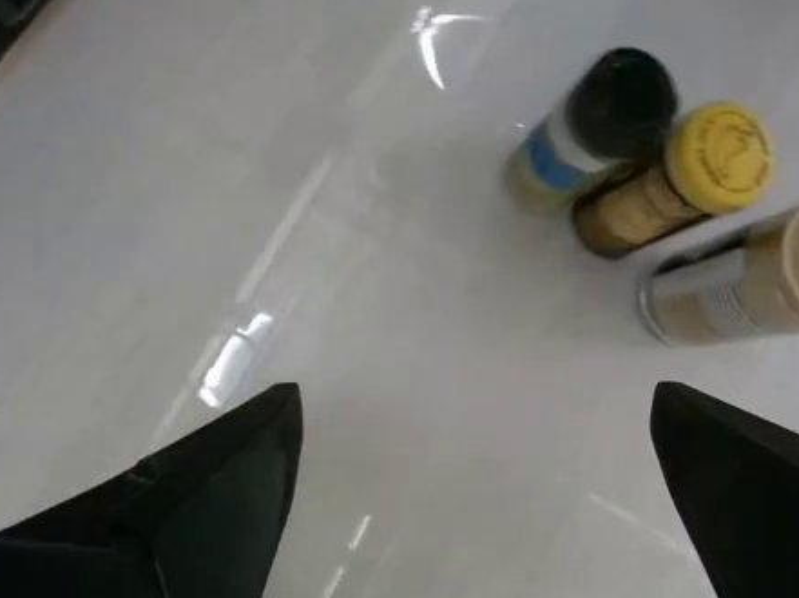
Input: to reach the black-lidded jar seen at (602,133) do the jaws go right? Return a boolean.
Output: True
Input: Relative to the hand, does the tan-lidded jar seen at (790,278) fall on the left or right? Use a full sentence.
Output: The tan-lidded jar seen at (790,278) is positioned to the gripper's right.
Input: How far is the black-lidded jar seen at (602,133) in front of your fingers, counting only the direction they point (centimeters)? Use a full sentence.
Output: Only counting the approach direction, the black-lidded jar seen at (602,133) is forward of the fingertip plane by 17.1 centimetres.
